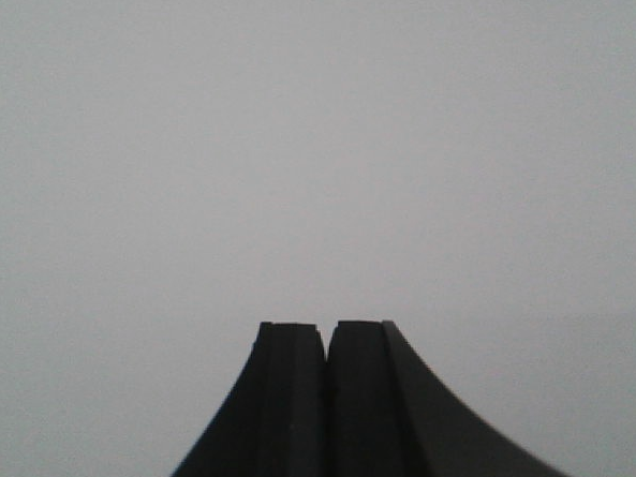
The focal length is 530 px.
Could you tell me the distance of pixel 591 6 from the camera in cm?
61.7

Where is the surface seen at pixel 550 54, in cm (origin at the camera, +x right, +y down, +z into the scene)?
(27.2, -21.7, 61.7)

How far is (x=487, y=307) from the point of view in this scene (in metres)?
0.63

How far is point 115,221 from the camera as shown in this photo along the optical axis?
2.059 feet

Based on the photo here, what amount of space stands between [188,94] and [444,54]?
304mm

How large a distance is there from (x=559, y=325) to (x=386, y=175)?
0.27 metres

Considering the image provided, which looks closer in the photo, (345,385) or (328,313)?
(345,385)

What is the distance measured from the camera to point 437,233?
62.7 centimetres

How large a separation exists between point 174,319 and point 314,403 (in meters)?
0.57

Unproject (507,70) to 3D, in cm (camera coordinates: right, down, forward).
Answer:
(22.2, -19.8, 61.7)

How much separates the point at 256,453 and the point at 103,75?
0.63 m

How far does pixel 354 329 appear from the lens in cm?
11.1

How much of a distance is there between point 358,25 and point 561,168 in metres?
0.29

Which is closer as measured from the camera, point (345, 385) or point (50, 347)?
point (345, 385)

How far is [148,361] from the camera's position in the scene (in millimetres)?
631

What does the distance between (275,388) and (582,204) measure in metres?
0.62

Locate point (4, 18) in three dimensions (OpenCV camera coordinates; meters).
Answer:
(-0.366, -0.258, 0.620)

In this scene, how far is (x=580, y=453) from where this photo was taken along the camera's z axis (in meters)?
0.64

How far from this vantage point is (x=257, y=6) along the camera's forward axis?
61.9 cm

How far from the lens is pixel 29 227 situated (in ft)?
2.06

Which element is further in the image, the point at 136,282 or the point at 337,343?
the point at 136,282
